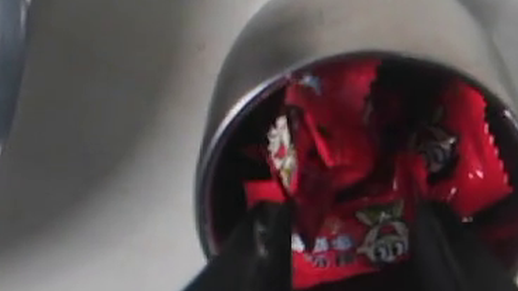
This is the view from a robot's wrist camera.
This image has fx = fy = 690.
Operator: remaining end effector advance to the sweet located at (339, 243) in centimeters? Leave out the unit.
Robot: 1.8
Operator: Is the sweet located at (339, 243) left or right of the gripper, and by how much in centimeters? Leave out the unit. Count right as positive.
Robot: -0.3
